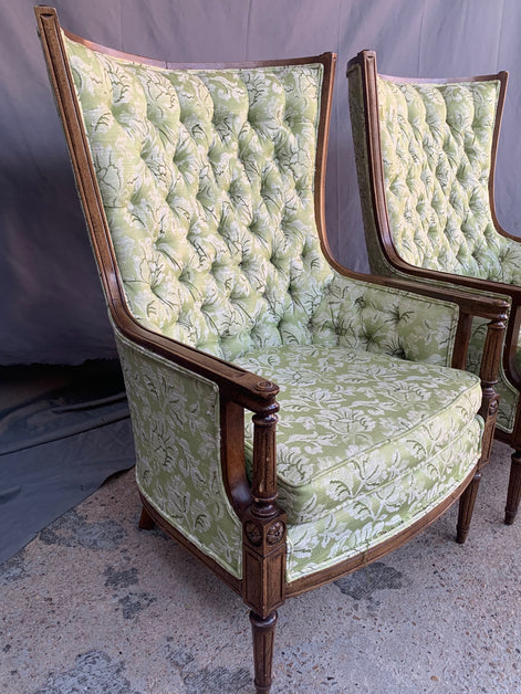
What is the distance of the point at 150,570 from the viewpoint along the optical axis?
1389 millimetres

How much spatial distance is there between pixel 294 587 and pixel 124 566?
58 centimetres

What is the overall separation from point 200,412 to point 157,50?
1465 mm

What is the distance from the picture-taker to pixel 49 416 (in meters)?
2.00

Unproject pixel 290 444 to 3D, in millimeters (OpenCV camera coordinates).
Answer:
(54, 177, 997)

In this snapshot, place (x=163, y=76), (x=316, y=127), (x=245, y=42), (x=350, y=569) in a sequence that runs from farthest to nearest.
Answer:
(x=245, y=42) > (x=316, y=127) > (x=163, y=76) > (x=350, y=569)

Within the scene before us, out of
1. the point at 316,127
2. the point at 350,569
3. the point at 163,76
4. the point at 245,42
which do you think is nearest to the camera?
the point at 350,569

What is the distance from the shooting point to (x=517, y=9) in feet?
7.23

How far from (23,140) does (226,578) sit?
155 cm

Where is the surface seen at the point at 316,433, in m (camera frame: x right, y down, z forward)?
(0.11, 0.16, 1.04)

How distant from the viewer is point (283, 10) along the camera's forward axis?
1967 mm

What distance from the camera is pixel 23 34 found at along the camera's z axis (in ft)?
5.67

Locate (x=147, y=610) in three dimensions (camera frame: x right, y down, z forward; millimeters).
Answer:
(-260, 607, 1273)

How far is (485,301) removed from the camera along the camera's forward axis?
127cm

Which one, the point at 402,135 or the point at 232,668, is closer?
the point at 232,668

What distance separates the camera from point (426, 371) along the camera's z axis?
131cm

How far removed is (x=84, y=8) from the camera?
69.0 inches

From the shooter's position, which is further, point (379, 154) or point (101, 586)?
point (379, 154)

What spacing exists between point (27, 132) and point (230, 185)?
821mm

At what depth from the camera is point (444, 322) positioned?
1.35 m

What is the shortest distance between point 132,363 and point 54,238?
3.44 feet

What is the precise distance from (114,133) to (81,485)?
1046 mm
